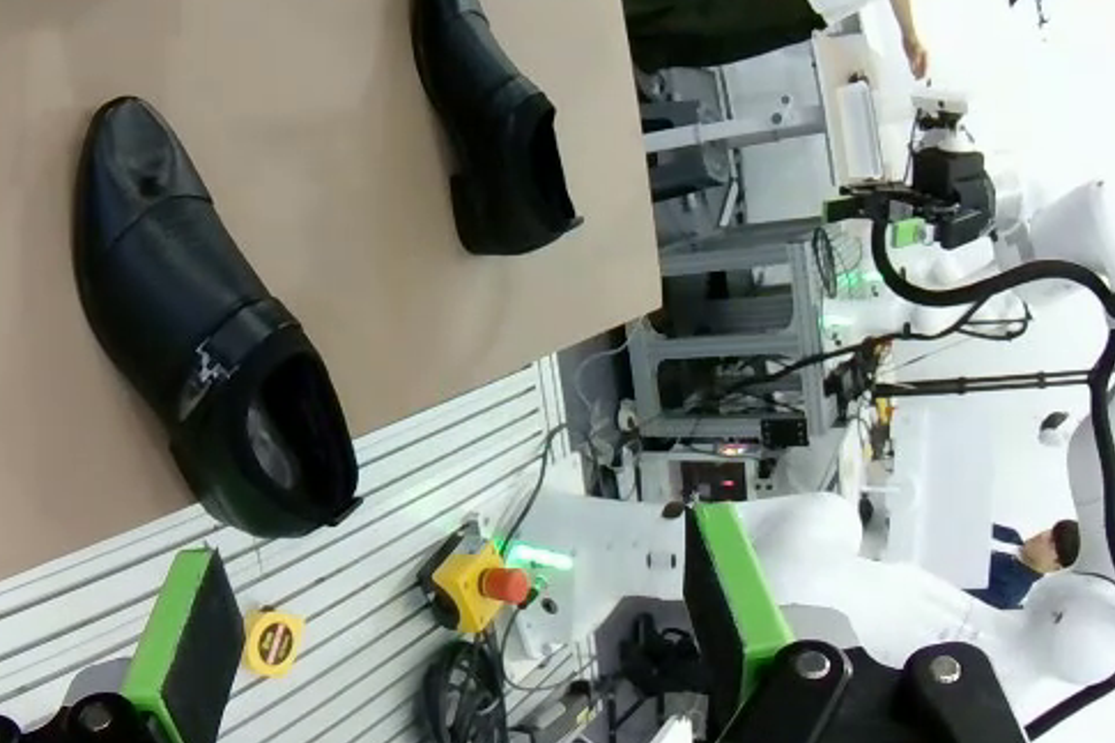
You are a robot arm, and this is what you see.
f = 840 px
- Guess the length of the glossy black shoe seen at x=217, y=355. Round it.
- roughly 25 cm
